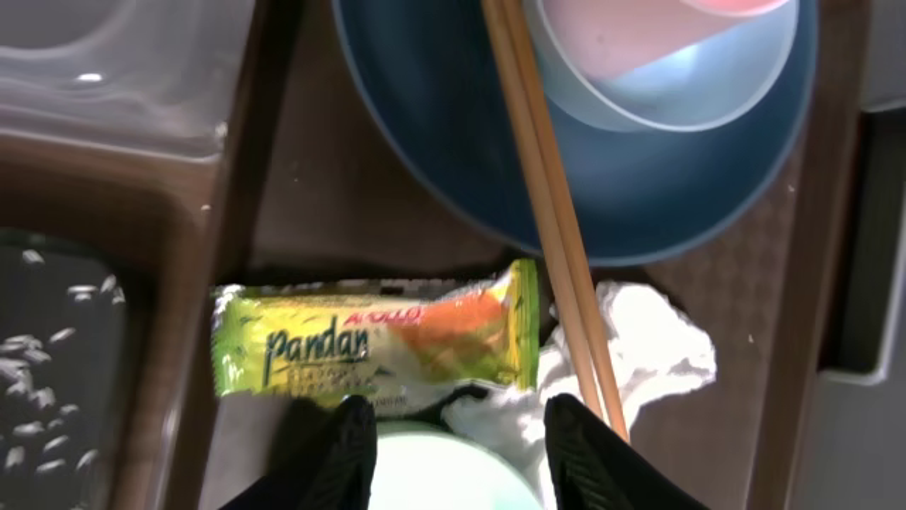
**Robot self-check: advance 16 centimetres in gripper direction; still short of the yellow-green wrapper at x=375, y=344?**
No

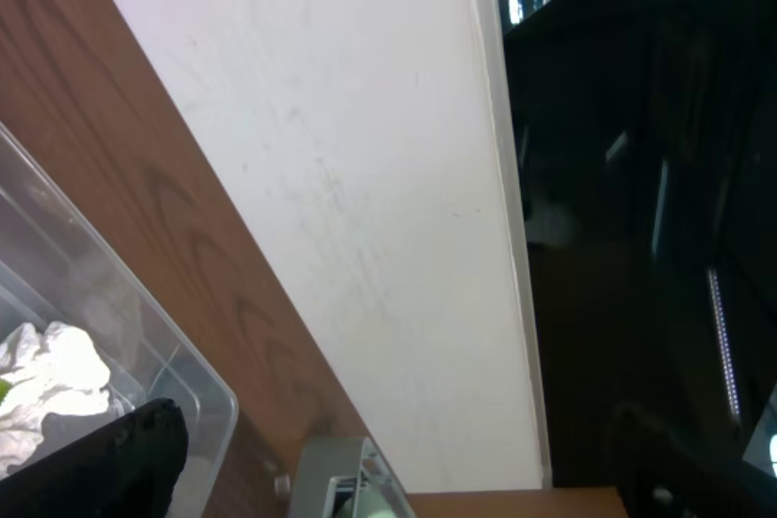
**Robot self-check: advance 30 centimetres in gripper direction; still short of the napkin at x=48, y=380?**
No

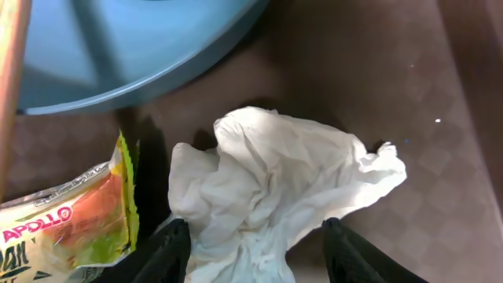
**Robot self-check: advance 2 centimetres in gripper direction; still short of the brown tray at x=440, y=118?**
Yes

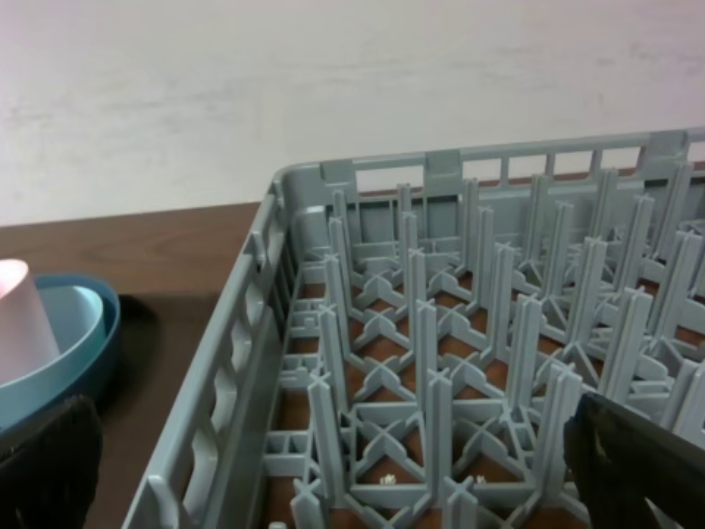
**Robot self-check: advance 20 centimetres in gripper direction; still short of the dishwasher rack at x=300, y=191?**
Yes

